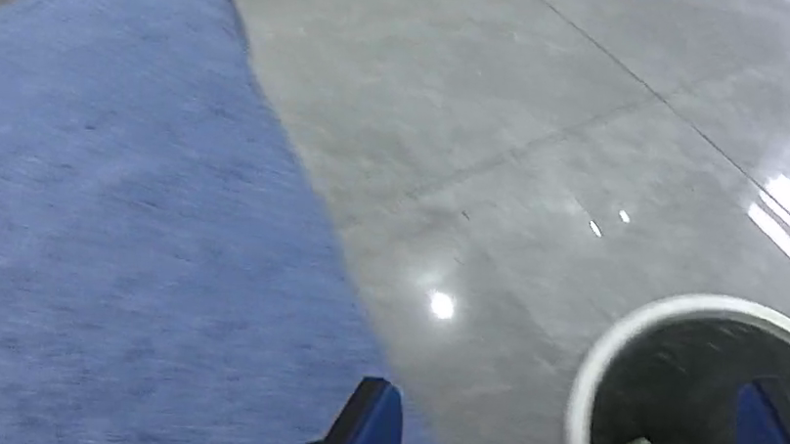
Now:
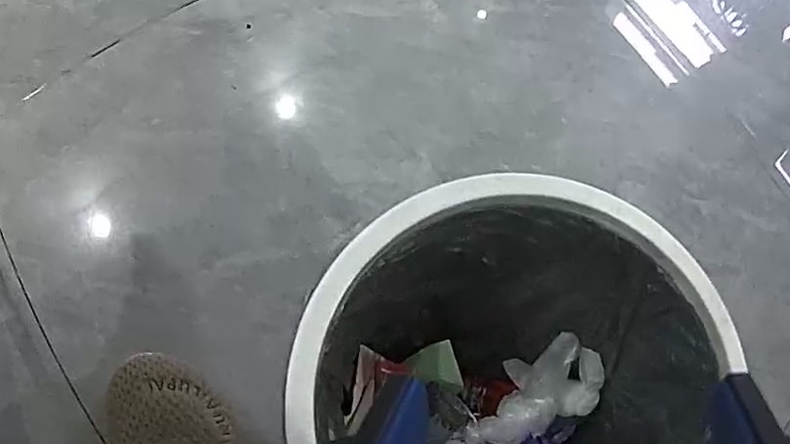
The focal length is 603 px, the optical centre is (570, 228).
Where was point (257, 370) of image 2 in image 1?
out of view
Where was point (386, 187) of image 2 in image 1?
[587, 339]
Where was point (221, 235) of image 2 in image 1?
[457, 371]
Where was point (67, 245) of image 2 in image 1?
hidden
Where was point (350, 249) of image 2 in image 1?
[605, 342]
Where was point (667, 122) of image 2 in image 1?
out of view
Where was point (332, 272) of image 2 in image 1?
[595, 354]
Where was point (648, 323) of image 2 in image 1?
out of view
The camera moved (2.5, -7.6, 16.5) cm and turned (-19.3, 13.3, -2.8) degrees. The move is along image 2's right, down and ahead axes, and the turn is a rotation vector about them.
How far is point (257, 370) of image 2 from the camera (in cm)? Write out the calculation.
Match in image 1: out of view, so can't triangulate
Depth ≈ 45.2 cm
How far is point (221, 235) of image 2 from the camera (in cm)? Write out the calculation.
Match in image 1: (457, 371)
Lens distortion: too large to triangulate
Depth ≈ 47.6 cm
